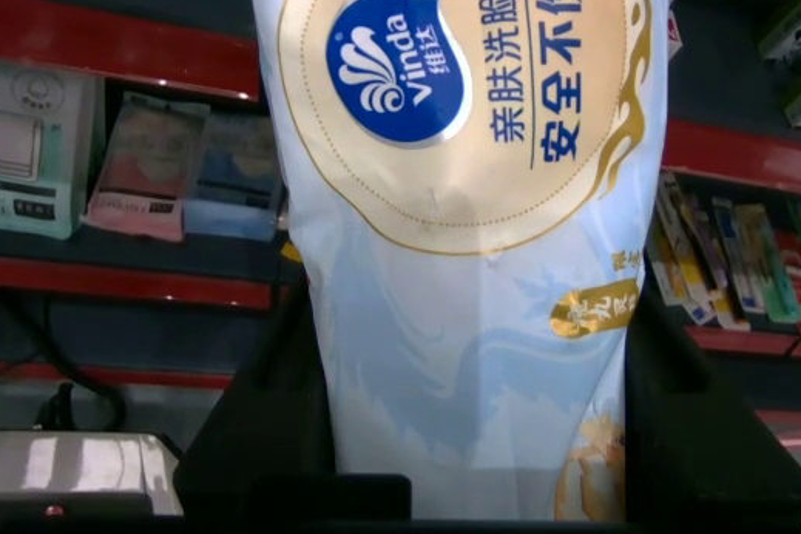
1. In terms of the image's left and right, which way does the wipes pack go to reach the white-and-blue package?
right
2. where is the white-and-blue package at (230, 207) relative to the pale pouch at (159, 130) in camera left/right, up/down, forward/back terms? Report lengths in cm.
right by 11.0, down by 11.2, back by 2.8
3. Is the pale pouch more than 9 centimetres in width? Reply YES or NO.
YES.
